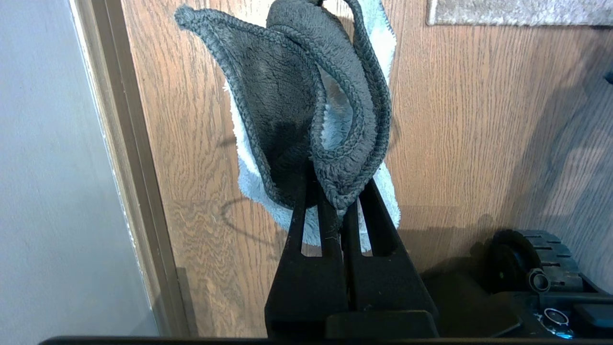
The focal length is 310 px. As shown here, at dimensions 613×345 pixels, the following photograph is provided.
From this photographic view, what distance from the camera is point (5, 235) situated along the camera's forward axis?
291 mm

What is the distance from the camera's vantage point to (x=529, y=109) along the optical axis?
0.455 meters

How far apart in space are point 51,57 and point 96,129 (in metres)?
0.094

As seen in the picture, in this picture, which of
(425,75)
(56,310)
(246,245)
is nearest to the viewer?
(56,310)

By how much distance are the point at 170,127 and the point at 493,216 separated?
55.0cm

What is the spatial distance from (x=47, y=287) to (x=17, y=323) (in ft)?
0.130

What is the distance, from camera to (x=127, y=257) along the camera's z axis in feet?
1.547

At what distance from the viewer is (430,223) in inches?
21.24

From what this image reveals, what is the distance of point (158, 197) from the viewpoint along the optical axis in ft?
1.718

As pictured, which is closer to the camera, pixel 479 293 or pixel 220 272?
pixel 479 293

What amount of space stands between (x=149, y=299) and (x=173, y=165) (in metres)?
0.237

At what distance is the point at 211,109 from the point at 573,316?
0.529 m

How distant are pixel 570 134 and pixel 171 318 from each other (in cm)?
75.1

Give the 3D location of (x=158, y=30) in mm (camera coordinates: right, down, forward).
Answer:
(-203, -197, 422)

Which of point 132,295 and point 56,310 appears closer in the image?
point 56,310

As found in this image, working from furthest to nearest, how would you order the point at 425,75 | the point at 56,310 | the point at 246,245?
the point at 246,245
the point at 425,75
the point at 56,310

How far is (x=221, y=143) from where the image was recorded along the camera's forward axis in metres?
0.487

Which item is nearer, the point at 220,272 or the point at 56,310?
the point at 56,310

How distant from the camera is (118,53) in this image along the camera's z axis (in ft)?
1.335

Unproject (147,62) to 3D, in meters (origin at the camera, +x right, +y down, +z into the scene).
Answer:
(-0.227, -0.160, 0.439)

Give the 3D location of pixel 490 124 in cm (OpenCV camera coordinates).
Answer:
(27.4, -7.6, 46.6)

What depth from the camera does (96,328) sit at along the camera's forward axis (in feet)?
1.367

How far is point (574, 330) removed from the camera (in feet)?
1.132
